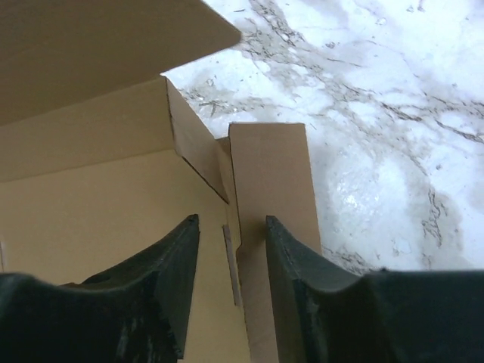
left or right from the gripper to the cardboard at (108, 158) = left
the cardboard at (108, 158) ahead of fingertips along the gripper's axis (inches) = 3.8
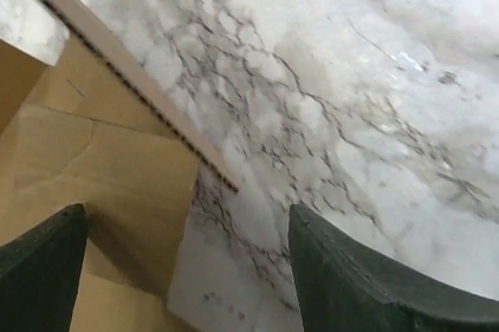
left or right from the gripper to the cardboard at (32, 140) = left
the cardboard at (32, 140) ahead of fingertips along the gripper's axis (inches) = 1.0
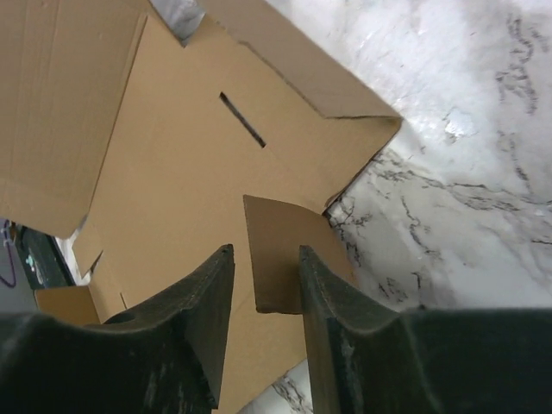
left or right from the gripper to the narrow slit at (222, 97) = left
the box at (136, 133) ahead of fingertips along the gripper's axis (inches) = 7.8
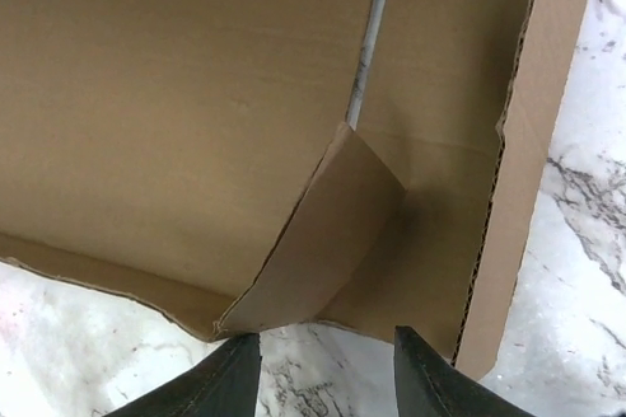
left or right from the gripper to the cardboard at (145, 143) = left
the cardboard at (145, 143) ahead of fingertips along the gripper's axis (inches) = 3.1
